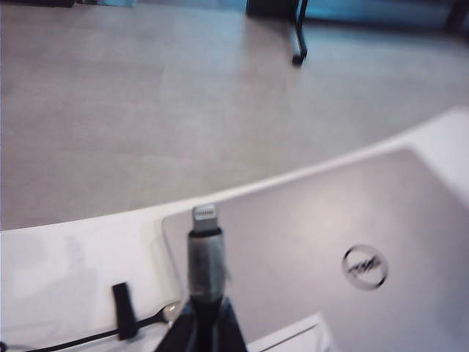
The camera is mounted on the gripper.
Operator: Which way is the laptop at x=359, y=243 from the gripper, left or right?
Robot: right
Operator: How far away along the pointing direction is the laptop at x=359, y=243 from the gripper fingertips?
Robot: 19 cm
